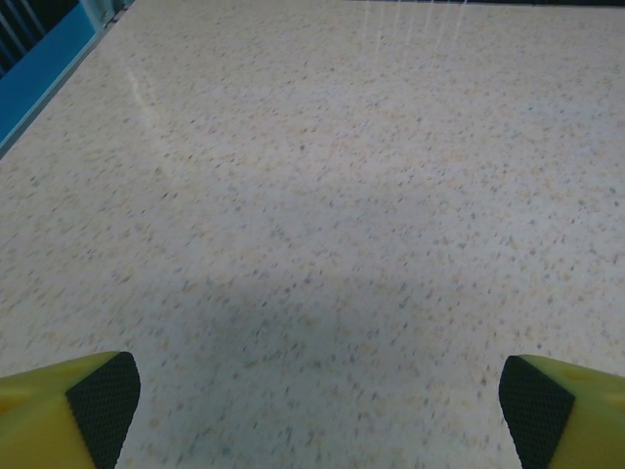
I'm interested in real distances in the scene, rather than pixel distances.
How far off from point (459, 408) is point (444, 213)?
11.7 cm

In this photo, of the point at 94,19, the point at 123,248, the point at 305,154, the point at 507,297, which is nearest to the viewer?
the point at 507,297

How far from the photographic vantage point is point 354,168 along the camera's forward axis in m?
0.27

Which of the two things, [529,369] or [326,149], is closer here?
[529,369]

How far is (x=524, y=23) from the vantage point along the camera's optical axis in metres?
0.38

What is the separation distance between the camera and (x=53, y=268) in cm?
22.5

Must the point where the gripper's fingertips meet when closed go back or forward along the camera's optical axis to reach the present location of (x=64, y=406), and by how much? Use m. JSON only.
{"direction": "back", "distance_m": 0.026}

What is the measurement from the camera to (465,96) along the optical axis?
1.027ft

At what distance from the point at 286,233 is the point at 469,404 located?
13.4cm

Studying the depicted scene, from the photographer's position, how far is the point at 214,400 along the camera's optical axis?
17.9 centimetres

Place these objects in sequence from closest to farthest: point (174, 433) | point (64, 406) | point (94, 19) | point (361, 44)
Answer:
point (64, 406) < point (174, 433) < point (361, 44) < point (94, 19)

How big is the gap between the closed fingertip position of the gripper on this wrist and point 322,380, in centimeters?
9.8

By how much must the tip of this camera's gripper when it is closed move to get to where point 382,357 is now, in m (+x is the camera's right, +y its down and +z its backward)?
(0.034, 0.027, -0.097)

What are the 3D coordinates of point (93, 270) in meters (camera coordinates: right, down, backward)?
(-0.130, 0.021, -0.223)

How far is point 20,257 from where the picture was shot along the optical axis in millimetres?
229

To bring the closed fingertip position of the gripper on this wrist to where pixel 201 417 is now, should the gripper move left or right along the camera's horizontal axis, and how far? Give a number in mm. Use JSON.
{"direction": "left", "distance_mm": 53}

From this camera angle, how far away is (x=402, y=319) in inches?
7.90

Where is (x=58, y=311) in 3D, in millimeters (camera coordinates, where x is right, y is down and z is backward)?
(-141, 43, -208)

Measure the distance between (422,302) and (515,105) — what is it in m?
0.20

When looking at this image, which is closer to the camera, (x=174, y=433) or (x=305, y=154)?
(x=174, y=433)

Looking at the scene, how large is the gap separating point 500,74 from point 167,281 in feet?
1.05

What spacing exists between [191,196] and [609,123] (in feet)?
1.04

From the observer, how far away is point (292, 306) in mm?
207

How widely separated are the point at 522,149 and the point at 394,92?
11.1 cm

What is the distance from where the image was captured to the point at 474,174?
26.1 cm

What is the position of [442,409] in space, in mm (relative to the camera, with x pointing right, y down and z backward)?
(60, 81, -175)

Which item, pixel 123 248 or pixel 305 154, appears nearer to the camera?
pixel 123 248
